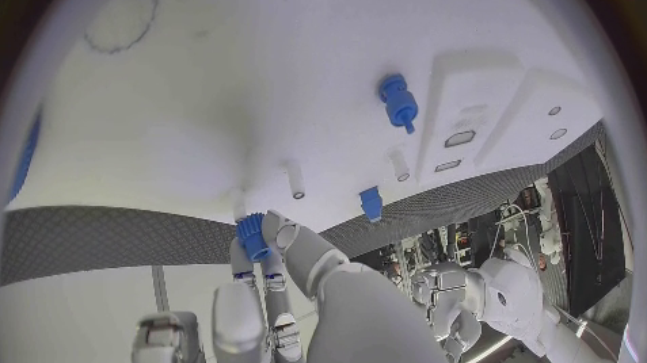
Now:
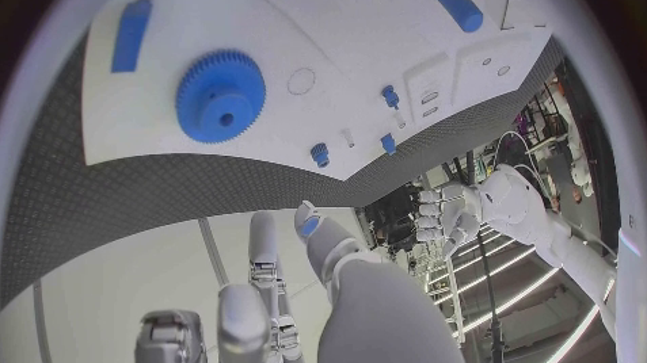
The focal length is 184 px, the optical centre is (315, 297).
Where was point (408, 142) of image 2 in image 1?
[396, 207]
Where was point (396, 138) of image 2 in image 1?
[385, 197]
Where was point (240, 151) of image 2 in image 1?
[71, 192]
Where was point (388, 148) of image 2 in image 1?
[370, 209]
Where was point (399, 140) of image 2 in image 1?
[387, 199]
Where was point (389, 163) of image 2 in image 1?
[366, 227]
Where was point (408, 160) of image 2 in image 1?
[390, 227]
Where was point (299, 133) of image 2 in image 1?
[177, 155]
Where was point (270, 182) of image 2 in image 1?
[168, 236]
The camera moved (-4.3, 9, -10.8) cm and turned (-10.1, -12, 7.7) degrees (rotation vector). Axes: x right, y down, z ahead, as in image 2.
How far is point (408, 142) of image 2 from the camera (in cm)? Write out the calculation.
In image 1: (396, 207)
Lens distortion: too large to triangulate
Depth by eye ≈ 29.3 cm
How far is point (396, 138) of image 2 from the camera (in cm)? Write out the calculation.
In image 1: (385, 197)
Lens distortion: too large to triangulate
Depth by eye ≈ 26.0 cm
